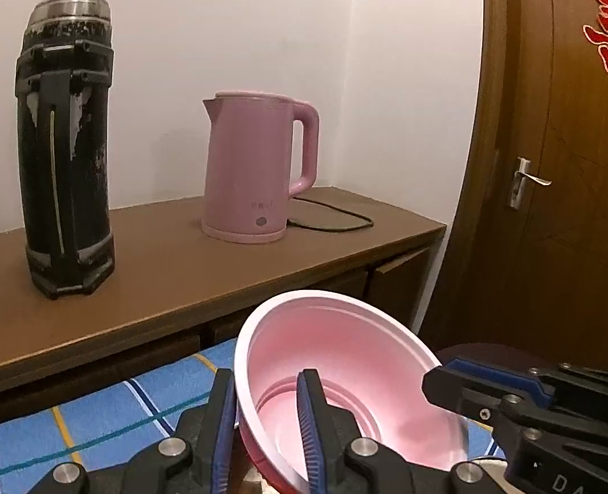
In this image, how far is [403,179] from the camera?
0.93 meters

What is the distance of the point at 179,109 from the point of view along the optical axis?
0.66 metres

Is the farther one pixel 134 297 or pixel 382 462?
pixel 134 297

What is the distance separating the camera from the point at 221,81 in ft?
2.31

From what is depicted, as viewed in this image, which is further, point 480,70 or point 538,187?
point 538,187

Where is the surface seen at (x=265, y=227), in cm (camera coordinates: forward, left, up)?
(53.1, 5.7, 3.1)

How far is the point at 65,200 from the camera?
27.9cm

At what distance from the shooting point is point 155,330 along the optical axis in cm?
31.7

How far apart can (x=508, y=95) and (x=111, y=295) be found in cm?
96.4

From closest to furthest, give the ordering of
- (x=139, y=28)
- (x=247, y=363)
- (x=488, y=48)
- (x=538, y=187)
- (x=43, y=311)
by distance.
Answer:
1. (x=247, y=363)
2. (x=43, y=311)
3. (x=139, y=28)
4. (x=488, y=48)
5. (x=538, y=187)

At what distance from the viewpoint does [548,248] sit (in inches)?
32.79

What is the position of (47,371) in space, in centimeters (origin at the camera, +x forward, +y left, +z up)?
(23.3, 22.5, -10.5)

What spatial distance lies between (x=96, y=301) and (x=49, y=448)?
6.63 inches

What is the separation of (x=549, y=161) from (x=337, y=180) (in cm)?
66.1

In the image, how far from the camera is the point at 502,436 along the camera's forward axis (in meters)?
0.10

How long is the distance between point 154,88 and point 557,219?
3.442ft

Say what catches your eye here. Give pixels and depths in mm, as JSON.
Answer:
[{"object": "wooden sideboard", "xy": [32, 319], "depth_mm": 263}, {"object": "black flask", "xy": [66, 148], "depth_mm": 263}, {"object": "pink kettle", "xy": [254, 165], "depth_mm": 502}, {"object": "pink bowl", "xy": [346, 370], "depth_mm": 180}]

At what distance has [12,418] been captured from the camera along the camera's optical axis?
0.21 m
